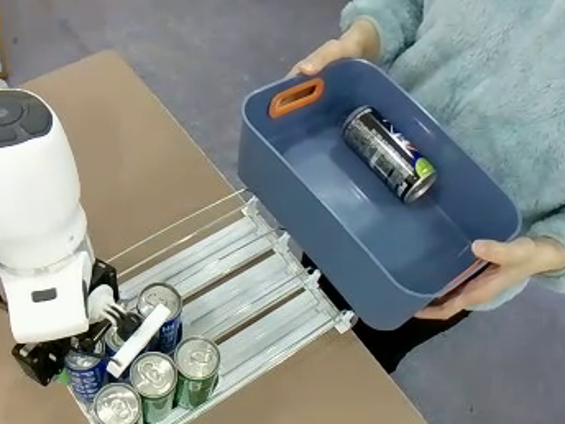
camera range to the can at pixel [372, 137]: 68cm
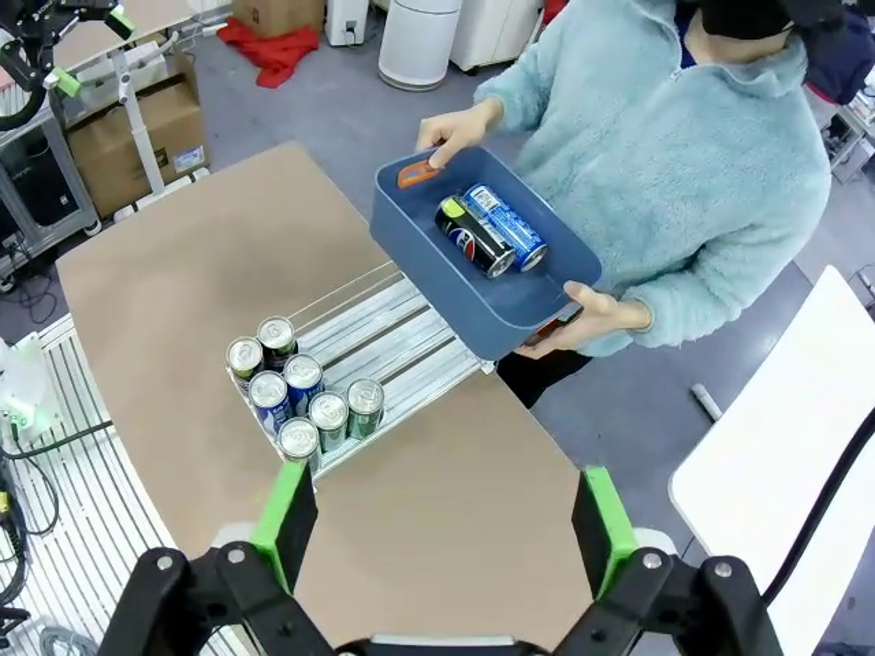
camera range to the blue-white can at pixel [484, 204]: 65cm
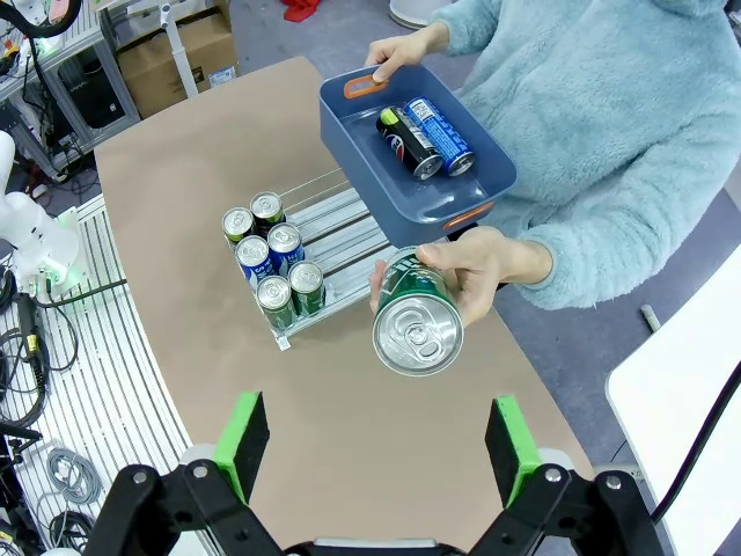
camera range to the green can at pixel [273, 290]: 59cm
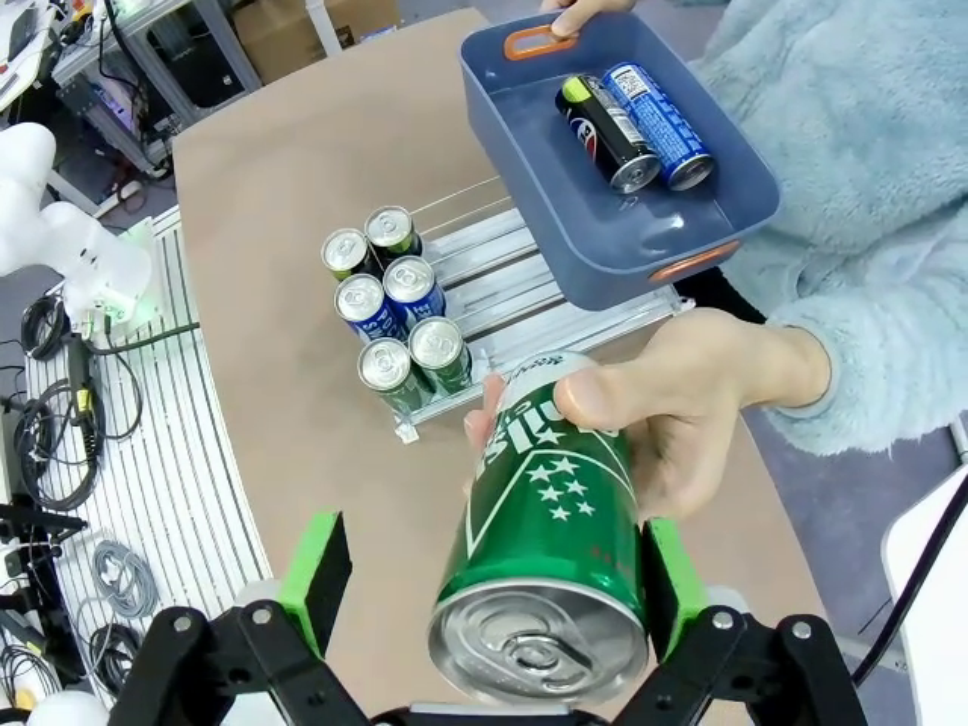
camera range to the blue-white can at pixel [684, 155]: 42cm
